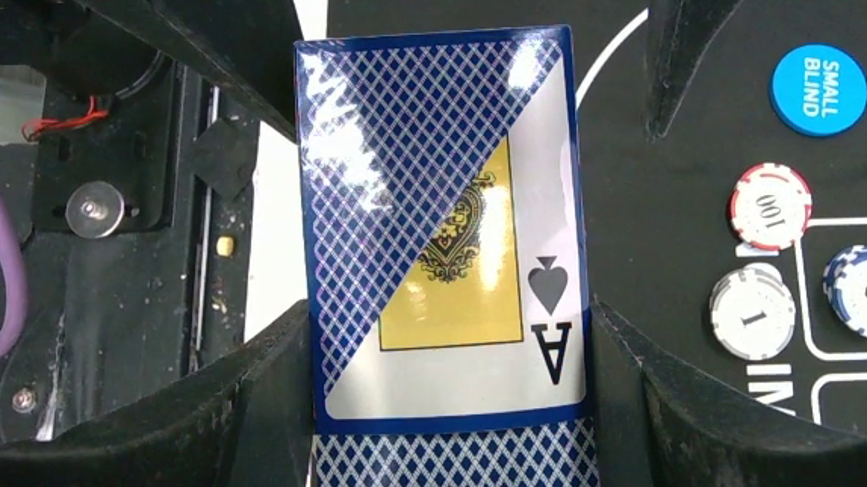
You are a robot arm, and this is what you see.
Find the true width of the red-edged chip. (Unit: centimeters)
4.0 cm

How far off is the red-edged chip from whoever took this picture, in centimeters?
30.2 cm

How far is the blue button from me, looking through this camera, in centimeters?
31.4 cm

